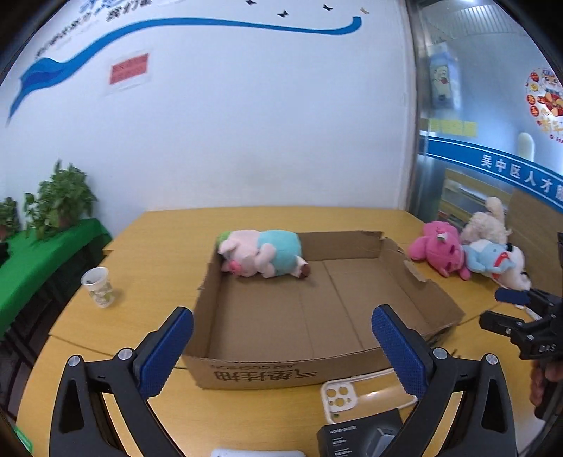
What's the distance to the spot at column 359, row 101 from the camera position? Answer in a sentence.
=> It's roughly 815 millimeters from the lens.
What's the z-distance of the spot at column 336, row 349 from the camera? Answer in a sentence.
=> The depth is 322 millimeters.
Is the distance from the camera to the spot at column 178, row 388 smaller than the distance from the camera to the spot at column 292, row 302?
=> Yes
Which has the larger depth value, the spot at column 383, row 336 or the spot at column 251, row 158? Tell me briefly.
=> Farther: the spot at column 251, row 158
